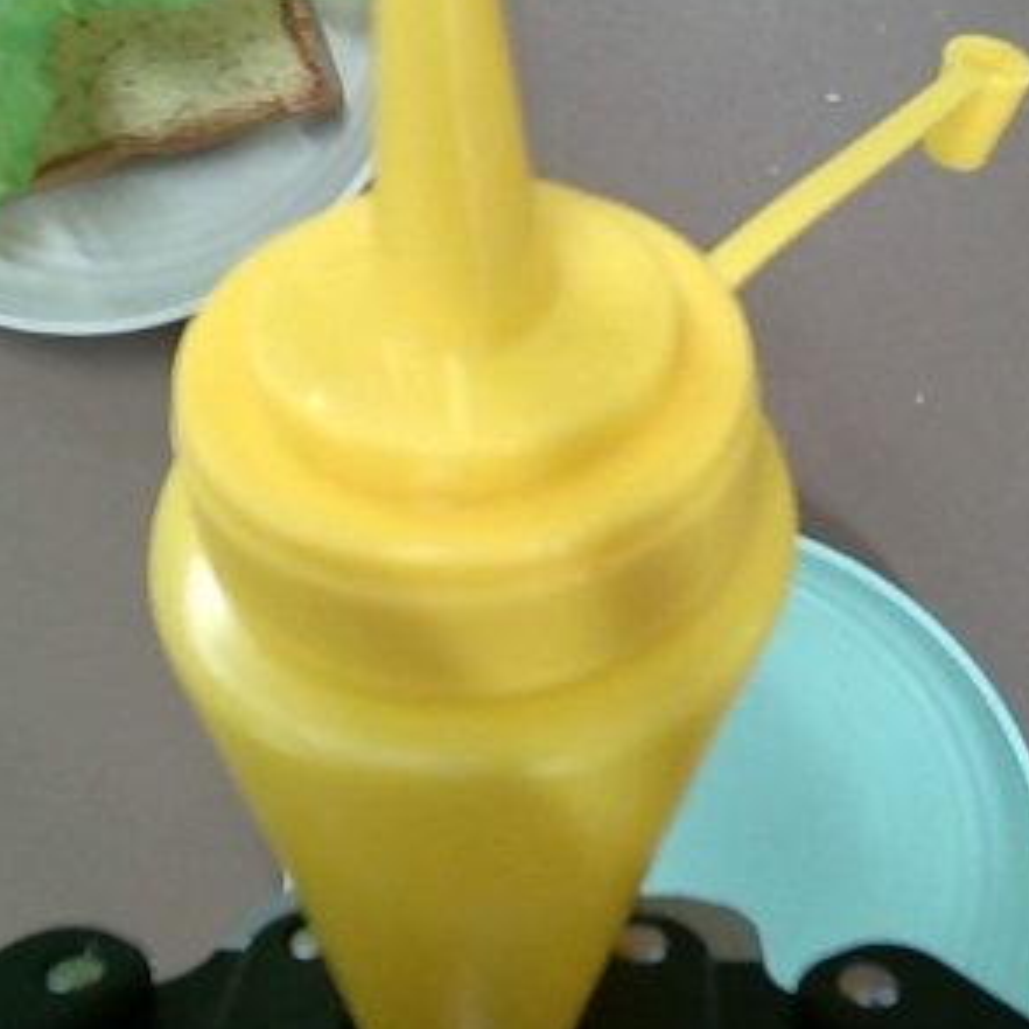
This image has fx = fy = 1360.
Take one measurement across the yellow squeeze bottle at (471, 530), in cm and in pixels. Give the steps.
Real size ~ 4.2 cm
Edges: (174, 407), (759, 649)
Size in pixels = sqrt((759 - 174)**2 + (649 - 407)**2) = 633 px
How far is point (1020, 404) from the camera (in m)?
0.352
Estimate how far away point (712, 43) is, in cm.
35.4
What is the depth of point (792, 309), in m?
0.357
